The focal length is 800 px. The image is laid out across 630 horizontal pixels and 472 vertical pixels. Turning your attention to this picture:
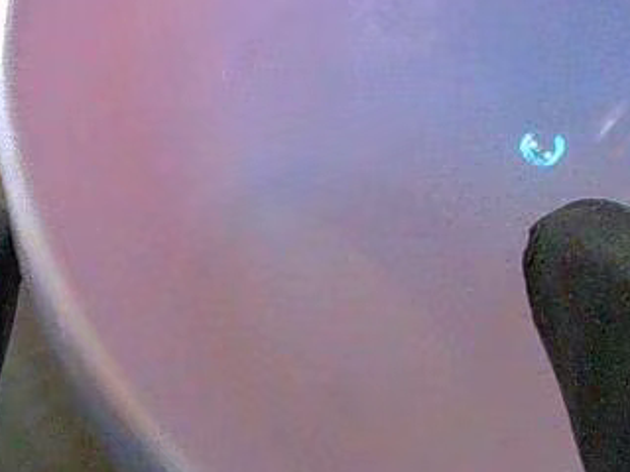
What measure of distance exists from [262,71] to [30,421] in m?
0.076

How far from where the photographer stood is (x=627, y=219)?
9.3cm

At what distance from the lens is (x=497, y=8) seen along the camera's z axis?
0.524 ft

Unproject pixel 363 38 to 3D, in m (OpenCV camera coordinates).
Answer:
(0.009, -0.039, 0.157)

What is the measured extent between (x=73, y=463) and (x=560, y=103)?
0.375 ft

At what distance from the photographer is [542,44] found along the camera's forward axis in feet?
0.530

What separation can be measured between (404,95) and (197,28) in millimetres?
48

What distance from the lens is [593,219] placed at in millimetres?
95

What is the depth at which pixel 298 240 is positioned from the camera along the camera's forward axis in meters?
0.147

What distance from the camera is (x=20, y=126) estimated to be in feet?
0.274

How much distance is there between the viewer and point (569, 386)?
96 millimetres

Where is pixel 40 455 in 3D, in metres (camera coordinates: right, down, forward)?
(-0.038, 0.030, 0.108)

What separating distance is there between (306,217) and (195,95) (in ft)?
0.104

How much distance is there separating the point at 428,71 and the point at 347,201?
0.031 metres

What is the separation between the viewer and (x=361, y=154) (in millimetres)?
162

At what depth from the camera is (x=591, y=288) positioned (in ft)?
0.294

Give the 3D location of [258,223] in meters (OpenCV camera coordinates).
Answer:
(-0.011, -0.002, 0.145)
